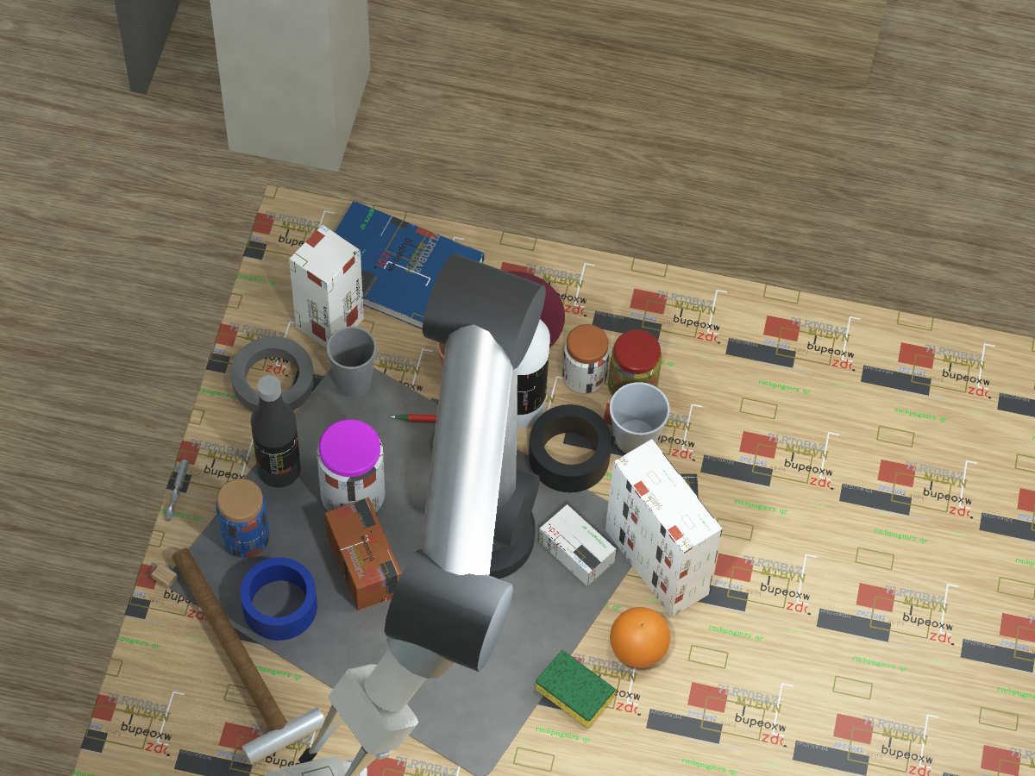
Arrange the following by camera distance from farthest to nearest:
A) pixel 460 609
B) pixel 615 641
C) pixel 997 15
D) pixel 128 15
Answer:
pixel 997 15
pixel 128 15
pixel 615 641
pixel 460 609

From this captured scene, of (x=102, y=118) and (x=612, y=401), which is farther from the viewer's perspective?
(x=102, y=118)

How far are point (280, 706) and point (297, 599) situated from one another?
0.154m

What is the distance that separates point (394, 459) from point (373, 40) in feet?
5.415

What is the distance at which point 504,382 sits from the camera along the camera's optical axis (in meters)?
2.861

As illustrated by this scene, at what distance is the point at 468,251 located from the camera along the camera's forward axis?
3674 mm

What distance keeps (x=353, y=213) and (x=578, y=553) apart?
25.31 inches

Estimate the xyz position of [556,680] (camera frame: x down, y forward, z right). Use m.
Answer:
(0.383, 3.335, 0.051)

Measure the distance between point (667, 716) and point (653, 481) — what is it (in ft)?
1.037

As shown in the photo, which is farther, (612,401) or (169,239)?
(169,239)

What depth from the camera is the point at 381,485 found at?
343.7 cm

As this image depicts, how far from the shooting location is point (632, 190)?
189.50 inches

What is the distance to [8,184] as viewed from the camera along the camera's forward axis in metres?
4.785

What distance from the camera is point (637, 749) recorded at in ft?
10.899

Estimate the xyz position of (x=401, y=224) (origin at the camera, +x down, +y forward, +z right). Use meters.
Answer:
(-0.237, 3.694, -0.168)

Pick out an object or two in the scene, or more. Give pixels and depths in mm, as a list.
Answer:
- box (662, 528): 3265 mm
- sponge (574, 688): 3330 mm

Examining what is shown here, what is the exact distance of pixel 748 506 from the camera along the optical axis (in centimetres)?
350.3

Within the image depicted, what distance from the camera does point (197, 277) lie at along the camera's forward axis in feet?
15.399
